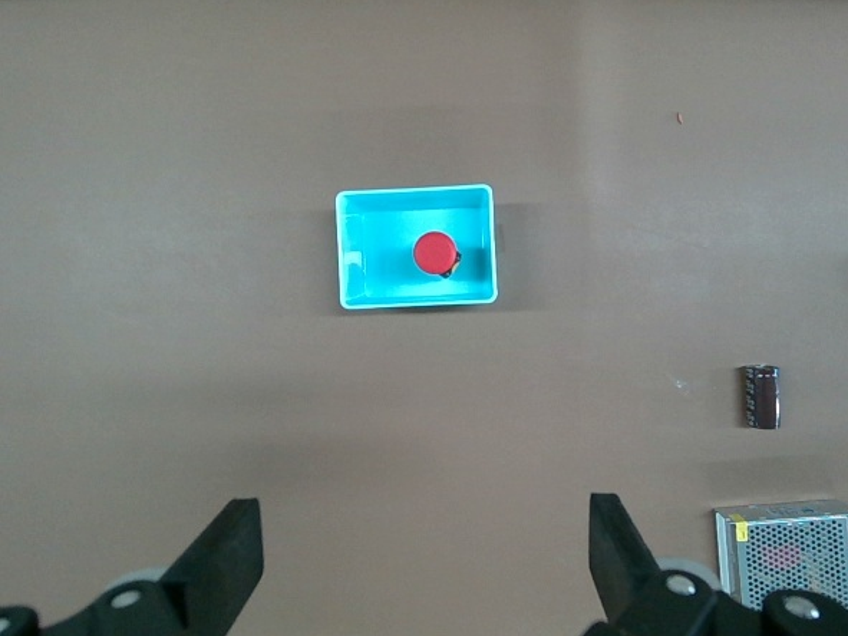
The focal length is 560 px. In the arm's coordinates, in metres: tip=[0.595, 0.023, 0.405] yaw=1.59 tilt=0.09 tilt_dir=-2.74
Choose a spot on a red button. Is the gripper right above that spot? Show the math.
Red button: pixel (435, 253)
Spot straight below the gripper: (467, 355)
Offset right in the picture ≈ -0.025 m
Offset up in the picture ≈ 0.101 m
Picture right, in the arm's axes = (cos(yaw), sin(yaw)) = (cos(1.59), sin(1.59)) = (-0.019, 1.000)
Picture up, in the arm's axes = (-sin(yaw), cos(yaw)) = (-1.000, -0.019)
Move = offset right · picture right + offset up · picture up = -0.025 · (-0.019, 1.000) + 0.101 · (-1.000, -0.019) = (-0.101, -0.027) m
New position = tip + move = (0.595, 0.023) + (-0.101, -0.027) = (0.494, -0.004) m
Length of the move = √((-0.101)² + (-0.027)²) = 0.105 m
Lined up (within 0.02 m)? 0.105 ≥ 0.02, so no
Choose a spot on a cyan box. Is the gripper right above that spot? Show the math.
Cyan box: pixel (373, 250)
Spot straight below the gripper: (467, 355)
Offset right in the picture ≈ -0.096 m
Offset up in the picture ≈ 0.111 m
Picture right, in the arm's axes = (cos(yaw), sin(yaw)) = (cos(1.59), sin(1.59)) = (-0.019, 1.000)
Picture up, in the arm's axes = (-sin(yaw), cos(yaw)) = (-1.000, -0.019)
Move = offset right · picture right + offset up · picture up = -0.096 · (-0.019, 1.000) + 0.111 · (-1.000, -0.019) = (-0.109, -0.098) m
New position = tip + move = (0.595, 0.023) + (-0.109, -0.098) = (0.486, -0.075) m
Length of the move = √((-0.109)² + (-0.098)²) = 0.147 m
Lined up (within 0.02 m)? 0.147 ≥ 0.02, so no
